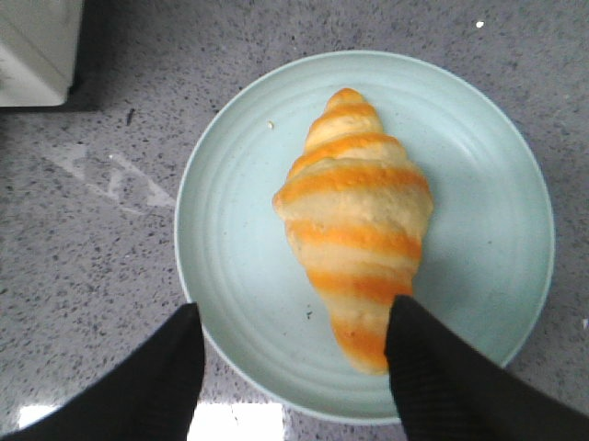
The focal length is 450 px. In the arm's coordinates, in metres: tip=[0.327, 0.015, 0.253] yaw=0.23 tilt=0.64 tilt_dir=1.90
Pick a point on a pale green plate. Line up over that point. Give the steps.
Pale green plate: pixel (483, 277)
Going straight down, the gripper lands at: (317, 335)
Error right in the image ≈ 0.095 m
Error up in the image ≈ 0.028 m
Image right, in the arm's axes = (cos(yaw), sin(yaw)) = (cos(0.23), sin(0.23)) = (0.974, 0.228)
Image up, in the arm's axes = (-sin(yaw), cos(yaw)) = (-0.228, 0.974)
Move = error right * image right + error up * image up = 0.095 * (0.974, 0.228) + 0.028 * (-0.228, 0.974) = (0.086, 0.049) m
Goal = tip + move = (0.327, 0.015) + (0.086, 0.049) = (0.413, 0.064) m
Distance to move = sqrt(0.086^2 + 0.049^2) = 0.099 m
Already lined up (within 0.02 m)? 0.099 >= 0.02, so no
